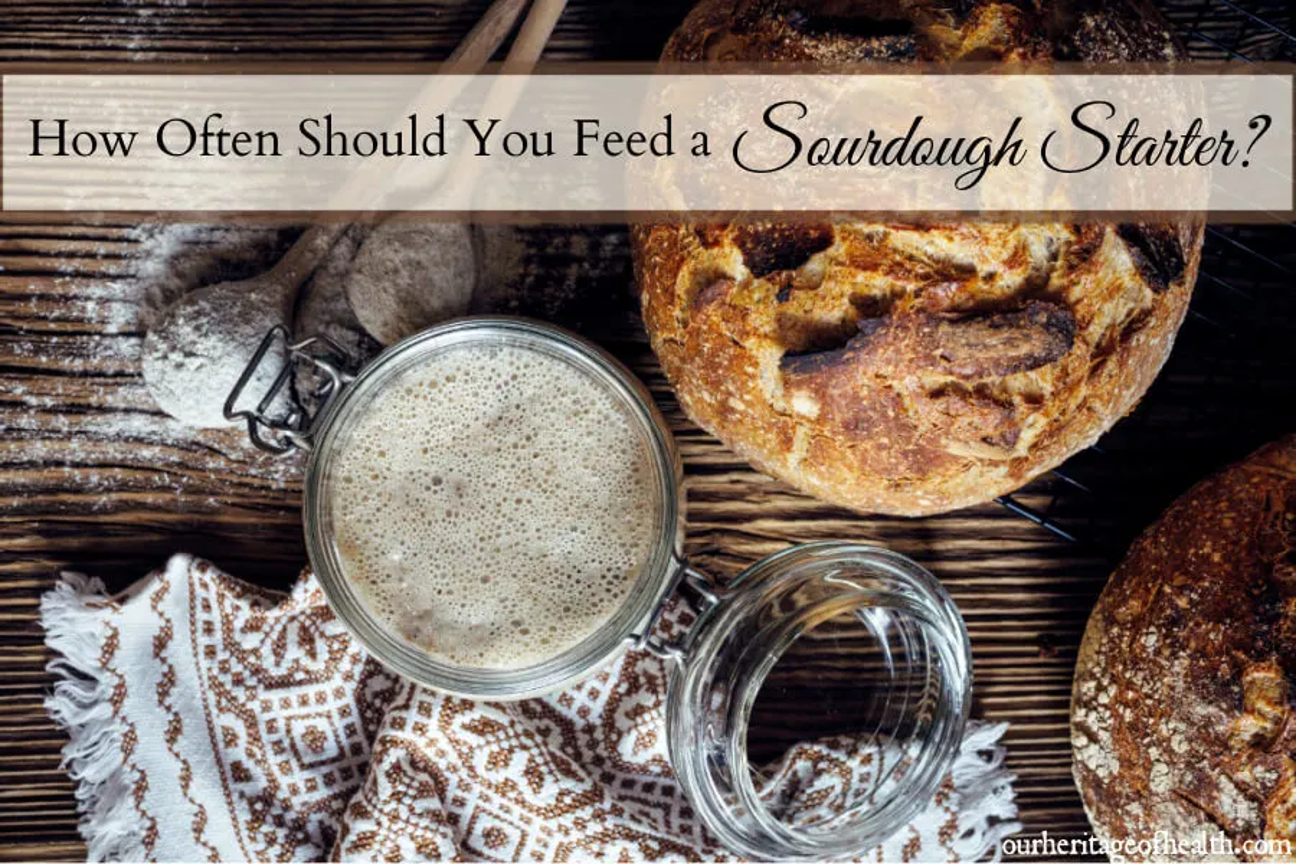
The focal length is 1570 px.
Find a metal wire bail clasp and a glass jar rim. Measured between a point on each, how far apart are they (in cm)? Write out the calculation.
Metal wire bail clasp: pixel (294, 416), depth ≈ 42.5 cm
Glass jar rim: pixel (582, 650), depth ≈ 40.1 cm
Offset in the image plane ≈ 9.9 cm
Depth offset = 42.5 − 40.1 = 2.4 cm
Straight-line distance = √(offset in the image plane² + depth offset²) = √(9.9² + 2.4²) = 10.2 cm
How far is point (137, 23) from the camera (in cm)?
45.3
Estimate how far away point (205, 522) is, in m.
0.449
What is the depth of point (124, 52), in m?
0.453
